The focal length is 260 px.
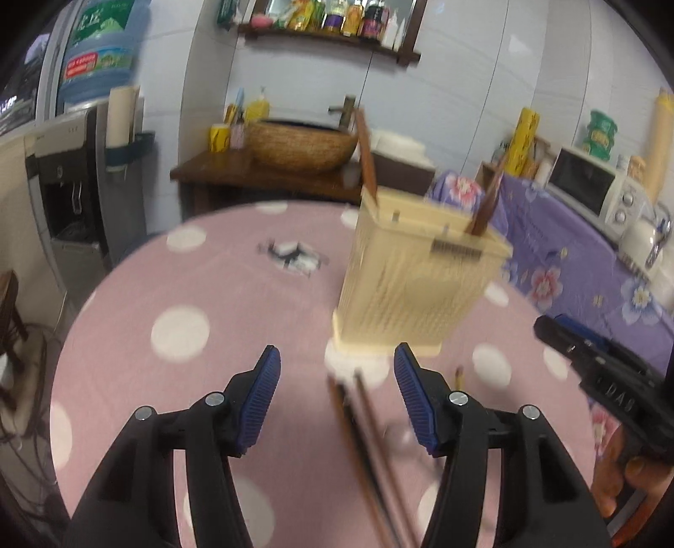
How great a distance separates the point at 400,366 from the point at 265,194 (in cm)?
102.5

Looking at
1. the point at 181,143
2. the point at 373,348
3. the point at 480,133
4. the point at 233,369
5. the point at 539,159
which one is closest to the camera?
the point at 233,369

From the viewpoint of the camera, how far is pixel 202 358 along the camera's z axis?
22.4cm

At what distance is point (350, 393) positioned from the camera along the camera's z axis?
0.234 metres

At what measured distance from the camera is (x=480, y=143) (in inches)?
40.89

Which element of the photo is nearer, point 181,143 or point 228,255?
point 228,255

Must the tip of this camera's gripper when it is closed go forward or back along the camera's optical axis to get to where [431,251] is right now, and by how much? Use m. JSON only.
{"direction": "forward", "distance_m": 0.062}

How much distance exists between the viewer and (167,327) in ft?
0.779

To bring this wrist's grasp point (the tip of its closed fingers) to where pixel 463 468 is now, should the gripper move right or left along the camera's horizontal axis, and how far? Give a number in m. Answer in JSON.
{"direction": "right", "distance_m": 0.031}

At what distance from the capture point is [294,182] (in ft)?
2.295

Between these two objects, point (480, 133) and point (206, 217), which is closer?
point (206, 217)

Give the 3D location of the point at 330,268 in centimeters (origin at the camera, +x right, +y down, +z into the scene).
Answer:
(-1.0, -2.1, 38.6)

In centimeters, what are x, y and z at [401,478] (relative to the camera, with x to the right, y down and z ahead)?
(5.5, 16.9, 17.2)

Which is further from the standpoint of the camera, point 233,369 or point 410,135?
point 410,135

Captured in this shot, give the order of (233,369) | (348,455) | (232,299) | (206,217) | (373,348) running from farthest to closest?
(206,217)
(232,299)
(373,348)
(233,369)
(348,455)

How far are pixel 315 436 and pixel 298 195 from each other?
728 mm

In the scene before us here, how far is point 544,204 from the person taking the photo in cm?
71.7

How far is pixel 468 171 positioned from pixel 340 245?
3.622 ft

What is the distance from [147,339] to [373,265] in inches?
9.59

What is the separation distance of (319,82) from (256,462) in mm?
1219

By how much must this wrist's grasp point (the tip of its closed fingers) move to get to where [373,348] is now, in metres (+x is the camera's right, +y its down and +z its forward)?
(0.039, 0.037, 0.144)

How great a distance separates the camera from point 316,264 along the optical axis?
38.8 centimetres

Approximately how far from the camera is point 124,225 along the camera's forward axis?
2.102 ft

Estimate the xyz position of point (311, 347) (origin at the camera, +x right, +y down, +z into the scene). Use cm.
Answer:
(-2.8, 6.8, 26.9)

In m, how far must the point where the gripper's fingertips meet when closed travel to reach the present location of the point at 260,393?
0.053

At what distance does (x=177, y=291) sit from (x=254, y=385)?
0.860 ft

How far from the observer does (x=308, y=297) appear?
32.8 cm
